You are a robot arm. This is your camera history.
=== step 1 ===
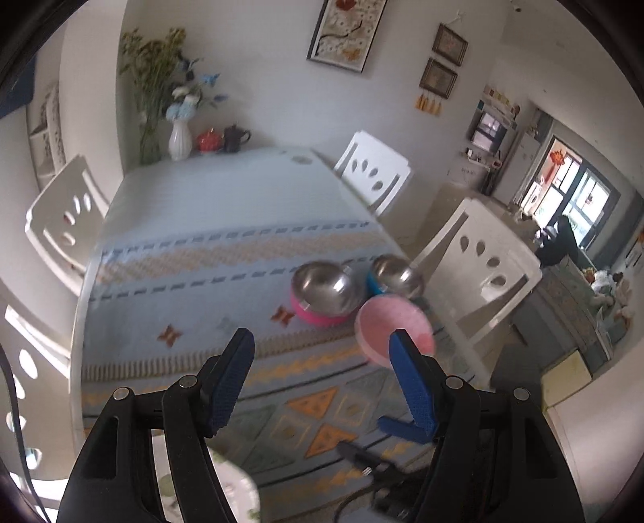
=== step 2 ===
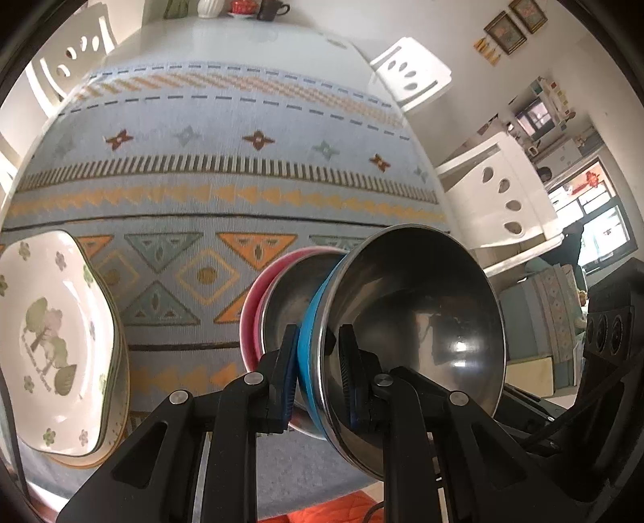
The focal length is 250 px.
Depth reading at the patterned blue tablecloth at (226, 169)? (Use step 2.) 25.8 cm.
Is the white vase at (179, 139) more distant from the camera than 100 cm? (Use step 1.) No.
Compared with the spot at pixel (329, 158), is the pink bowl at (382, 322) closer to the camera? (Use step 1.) Yes.
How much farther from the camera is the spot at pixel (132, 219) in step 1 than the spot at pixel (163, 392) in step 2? 32.9 cm.
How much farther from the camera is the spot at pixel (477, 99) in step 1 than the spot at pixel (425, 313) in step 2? 94.3 cm.
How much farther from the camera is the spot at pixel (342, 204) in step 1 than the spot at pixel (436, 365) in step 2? 58.5 cm.
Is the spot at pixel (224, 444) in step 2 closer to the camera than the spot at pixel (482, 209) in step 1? Yes.
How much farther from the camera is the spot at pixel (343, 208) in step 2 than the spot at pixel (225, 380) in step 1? 22.0 cm.
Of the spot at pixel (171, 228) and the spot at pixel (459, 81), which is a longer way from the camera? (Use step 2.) The spot at pixel (459, 81).
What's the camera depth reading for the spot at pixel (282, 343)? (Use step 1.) 38.1 cm.
